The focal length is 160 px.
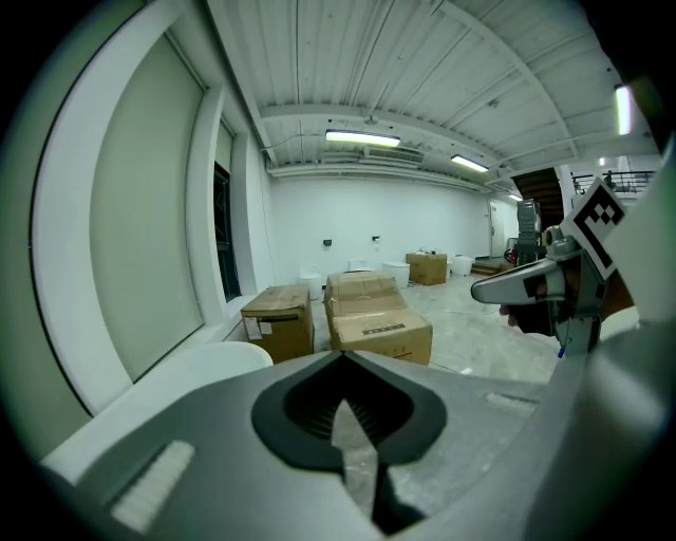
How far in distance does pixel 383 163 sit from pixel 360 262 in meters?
2.000

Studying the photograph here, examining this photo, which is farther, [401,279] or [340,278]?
[401,279]

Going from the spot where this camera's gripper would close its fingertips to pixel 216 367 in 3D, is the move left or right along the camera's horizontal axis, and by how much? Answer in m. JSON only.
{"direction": "left", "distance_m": 0.578}

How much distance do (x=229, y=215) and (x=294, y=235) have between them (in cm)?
148.5

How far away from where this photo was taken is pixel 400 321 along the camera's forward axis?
0.893 m

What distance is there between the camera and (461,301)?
6.710 ft

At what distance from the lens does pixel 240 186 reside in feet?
5.226

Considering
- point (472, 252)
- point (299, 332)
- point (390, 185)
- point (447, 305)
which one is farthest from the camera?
point (472, 252)

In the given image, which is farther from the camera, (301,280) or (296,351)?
(301,280)

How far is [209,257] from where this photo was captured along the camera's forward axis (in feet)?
3.121

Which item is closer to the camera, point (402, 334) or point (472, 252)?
point (402, 334)

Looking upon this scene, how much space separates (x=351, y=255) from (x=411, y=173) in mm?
2184

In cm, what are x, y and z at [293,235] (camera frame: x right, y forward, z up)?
(-90.1, 304.1, 76.2)

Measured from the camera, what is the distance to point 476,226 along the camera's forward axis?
12.538 ft

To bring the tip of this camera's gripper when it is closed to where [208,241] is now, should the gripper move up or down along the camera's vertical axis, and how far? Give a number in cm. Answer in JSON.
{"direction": "up", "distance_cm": 28.1}

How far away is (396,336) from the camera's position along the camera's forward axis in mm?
776

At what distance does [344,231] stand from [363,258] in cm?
69.0

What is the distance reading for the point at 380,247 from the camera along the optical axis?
3415mm

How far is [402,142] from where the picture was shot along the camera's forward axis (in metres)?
2.273

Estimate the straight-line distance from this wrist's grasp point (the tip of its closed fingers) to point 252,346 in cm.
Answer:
70.9

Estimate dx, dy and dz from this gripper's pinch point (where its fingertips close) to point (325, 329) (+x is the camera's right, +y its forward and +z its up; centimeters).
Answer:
(-15.5, 164.3, -57.4)

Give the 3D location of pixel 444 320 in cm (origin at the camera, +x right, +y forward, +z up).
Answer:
(121.3, 161.9, -54.2)

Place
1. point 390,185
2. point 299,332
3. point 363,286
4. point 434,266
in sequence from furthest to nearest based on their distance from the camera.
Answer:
point 390,185 > point 434,266 > point 363,286 > point 299,332

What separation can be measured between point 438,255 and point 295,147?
3.411m

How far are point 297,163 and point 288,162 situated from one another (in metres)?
0.182

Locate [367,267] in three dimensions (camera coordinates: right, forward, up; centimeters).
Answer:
(55.9, 315.5, 11.7)

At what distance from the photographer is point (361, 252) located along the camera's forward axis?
3.359m
